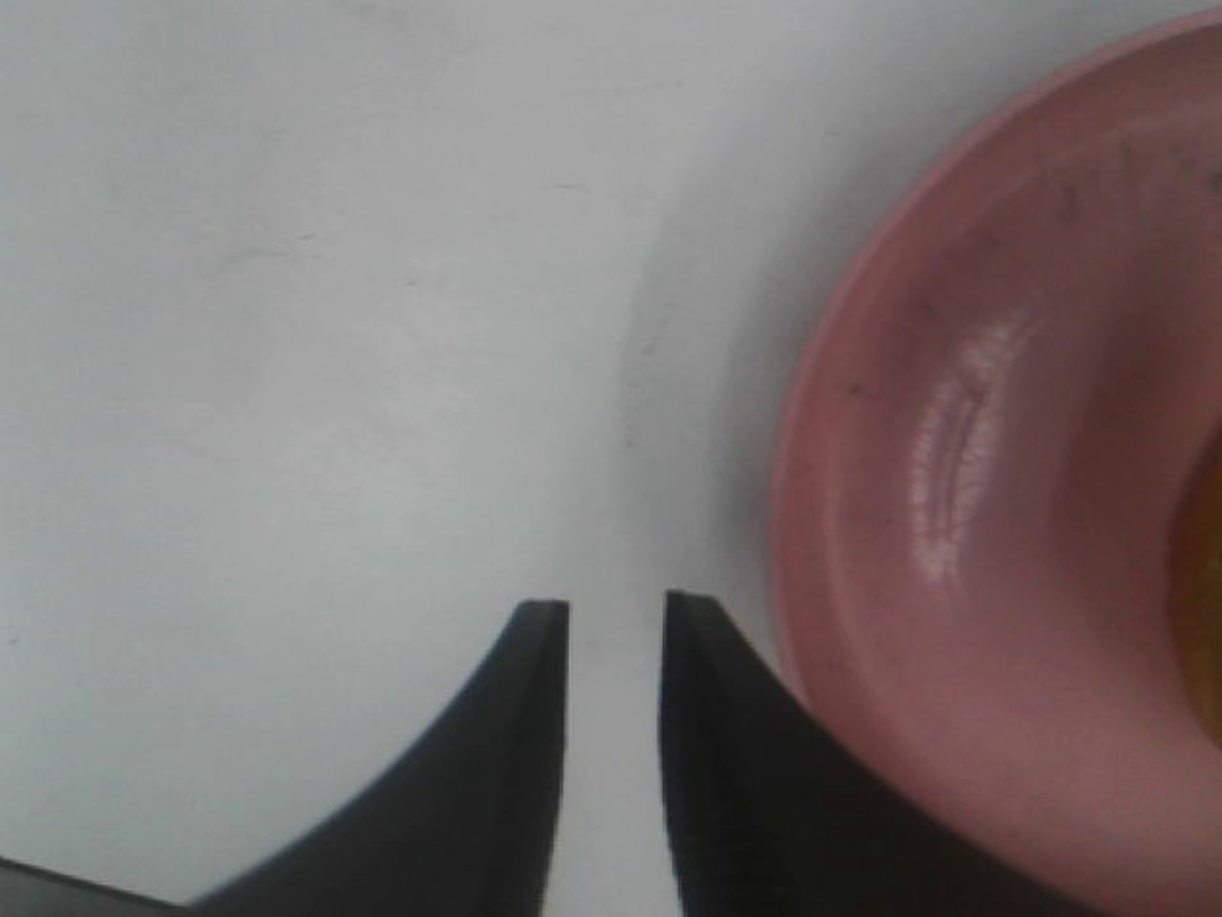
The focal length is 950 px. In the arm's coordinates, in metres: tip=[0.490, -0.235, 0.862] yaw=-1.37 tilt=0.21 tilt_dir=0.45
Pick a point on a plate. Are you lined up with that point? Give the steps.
Plate: pixel (953, 480)
Going straight down, the gripper lands at: (626, 477)
Gap right in the image ≈ 0.077 m
Gap up in the image ≈ 0.001 m
Image right, in the arm's axes = (cos(yaw), sin(yaw)) = (cos(-1.37), sin(-1.37)) = (0.199, -0.980)
Image up, in the arm's axes = (-sin(yaw), cos(yaw)) = (0.980, 0.199)
Move = gap right · image right + gap up · image up = 0.077 · (0.199, -0.980) + 0.001 · (0.980, 0.199) = (0.016, -0.075) m
Target = tip + move = (0.490, -0.235) + (0.016, -0.075) = (0.506, -0.310) m
Length of the move = √(0.016² + (-0.075)²) = 0.077 m
Lined up (within 0.02 m)? 0.077 ≥ 0.02, so no
